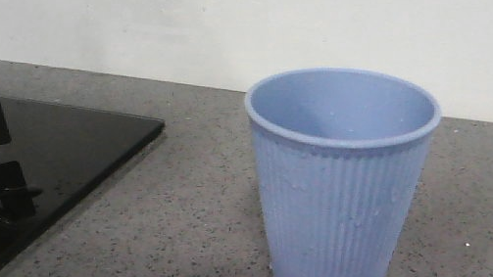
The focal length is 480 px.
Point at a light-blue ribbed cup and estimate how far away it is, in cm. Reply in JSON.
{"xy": [354, 117], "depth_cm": 23.4}
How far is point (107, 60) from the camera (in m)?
0.51
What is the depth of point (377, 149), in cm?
16.8
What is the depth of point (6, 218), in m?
0.29
